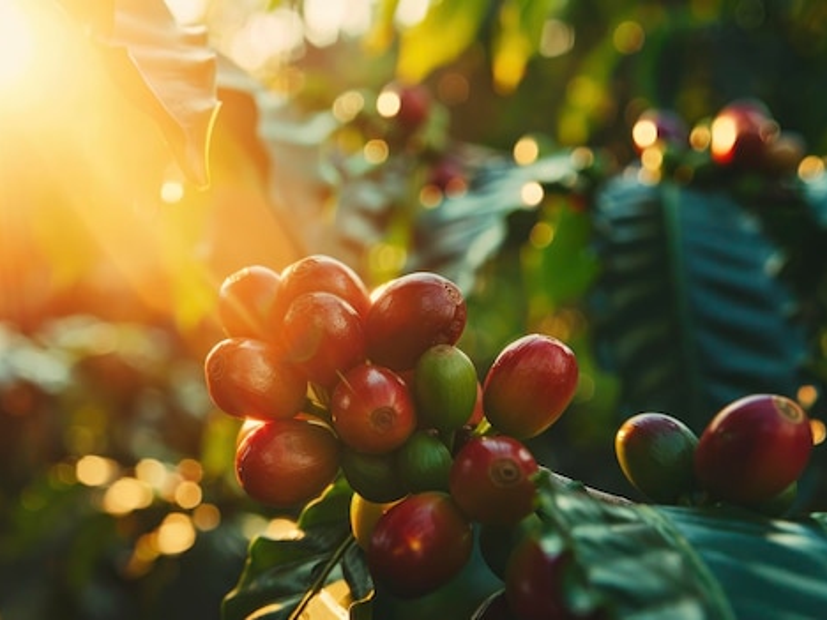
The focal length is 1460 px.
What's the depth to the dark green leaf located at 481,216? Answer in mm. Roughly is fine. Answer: Close to 338 mm.
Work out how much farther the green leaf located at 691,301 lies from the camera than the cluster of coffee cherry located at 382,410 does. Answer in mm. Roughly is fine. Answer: by 120 mm
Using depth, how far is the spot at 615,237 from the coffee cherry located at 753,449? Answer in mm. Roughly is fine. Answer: About 153 mm, straight-line.
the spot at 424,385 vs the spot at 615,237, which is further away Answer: The spot at 615,237 sits farther back.
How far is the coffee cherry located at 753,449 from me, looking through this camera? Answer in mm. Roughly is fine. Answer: 179 mm, roughly.
